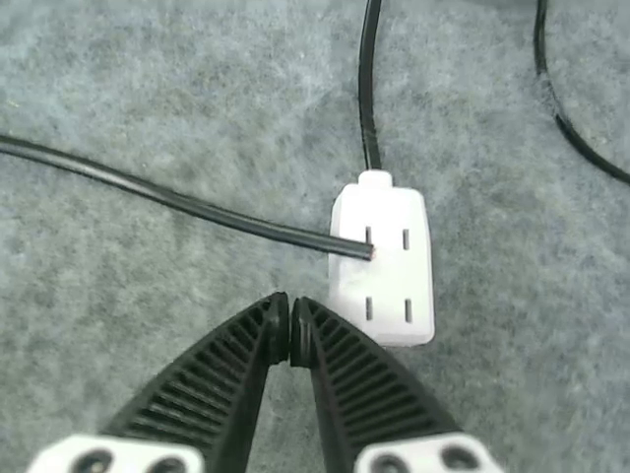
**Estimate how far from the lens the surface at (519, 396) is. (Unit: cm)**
Its depth is about 15.4cm.

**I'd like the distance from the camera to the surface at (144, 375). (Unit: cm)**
Maybe 13.5cm.

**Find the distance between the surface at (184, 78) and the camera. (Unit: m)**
The depth is 0.153m.

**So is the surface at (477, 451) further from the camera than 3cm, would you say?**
yes

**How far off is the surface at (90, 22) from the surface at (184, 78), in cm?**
I get 3.6cm.

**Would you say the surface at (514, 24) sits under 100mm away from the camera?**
no

